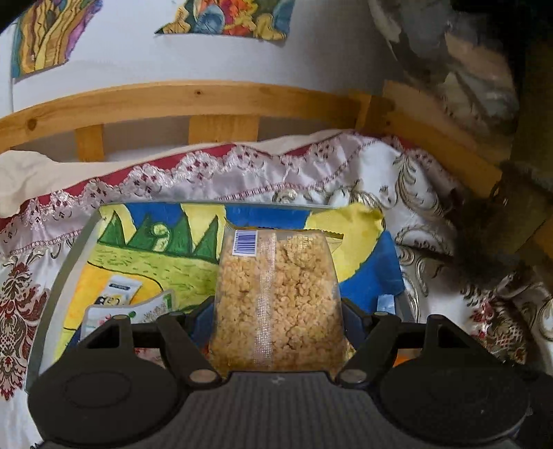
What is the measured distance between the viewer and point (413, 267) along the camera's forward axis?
25.1 centimetres

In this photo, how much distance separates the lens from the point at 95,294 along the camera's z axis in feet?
0.72

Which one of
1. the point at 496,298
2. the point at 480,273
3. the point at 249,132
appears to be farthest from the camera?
the point at 249,132

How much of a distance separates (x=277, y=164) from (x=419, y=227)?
0.677 ft

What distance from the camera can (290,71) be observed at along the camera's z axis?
410mm

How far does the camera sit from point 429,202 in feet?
0.91

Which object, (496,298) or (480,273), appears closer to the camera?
(480,273)

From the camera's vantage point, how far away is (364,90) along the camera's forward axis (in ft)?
1.56

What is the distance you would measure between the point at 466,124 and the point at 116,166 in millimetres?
502

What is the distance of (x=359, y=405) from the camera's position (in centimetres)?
4.8

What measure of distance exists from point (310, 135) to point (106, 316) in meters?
0.39

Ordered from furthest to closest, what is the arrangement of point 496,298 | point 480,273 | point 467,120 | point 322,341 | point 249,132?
point 249,132 → point 467,120 → point 496,298 → point 480,273 → point 322,341

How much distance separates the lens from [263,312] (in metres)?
0.13

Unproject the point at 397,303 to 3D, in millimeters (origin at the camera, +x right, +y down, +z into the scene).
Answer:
(113, 60, 222)

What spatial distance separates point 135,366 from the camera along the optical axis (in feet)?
0.19

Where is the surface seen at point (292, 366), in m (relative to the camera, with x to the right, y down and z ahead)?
(0.007, 0.060, 0.112)

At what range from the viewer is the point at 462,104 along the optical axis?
26.1cm

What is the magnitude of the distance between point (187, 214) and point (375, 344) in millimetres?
261

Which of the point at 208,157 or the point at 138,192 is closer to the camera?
the point at 138,192

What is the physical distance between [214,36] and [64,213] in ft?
1.19

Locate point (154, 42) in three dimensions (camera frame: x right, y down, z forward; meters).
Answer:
(-0.203, -0.323, 0.287)

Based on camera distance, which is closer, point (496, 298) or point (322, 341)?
point (322, 341)

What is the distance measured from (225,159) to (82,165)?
0.22m
